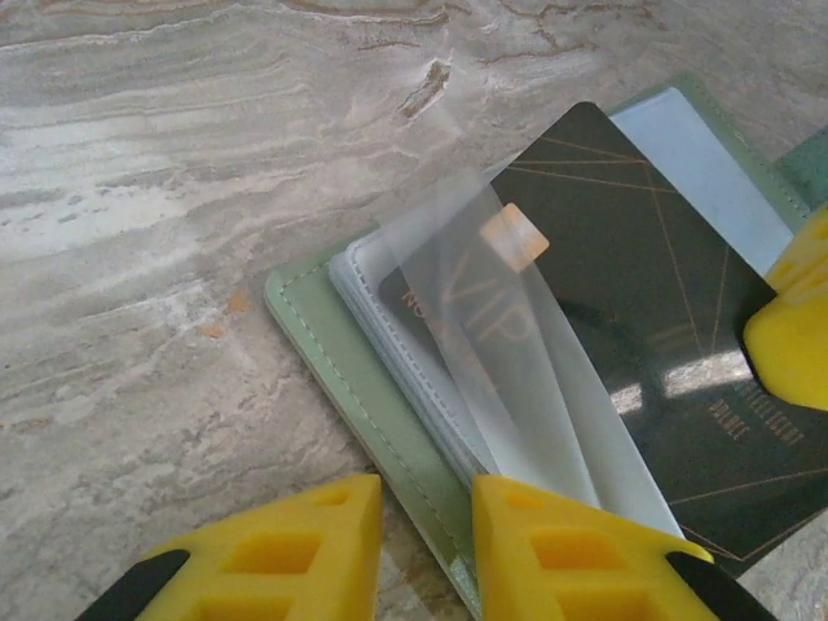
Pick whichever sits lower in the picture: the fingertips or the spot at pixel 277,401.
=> the fingertips
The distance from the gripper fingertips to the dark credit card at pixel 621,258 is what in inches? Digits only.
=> 2
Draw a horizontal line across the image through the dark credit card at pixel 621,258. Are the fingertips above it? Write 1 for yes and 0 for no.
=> 0
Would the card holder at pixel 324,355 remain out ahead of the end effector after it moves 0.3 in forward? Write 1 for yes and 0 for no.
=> 1
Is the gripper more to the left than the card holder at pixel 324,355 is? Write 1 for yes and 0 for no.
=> 0
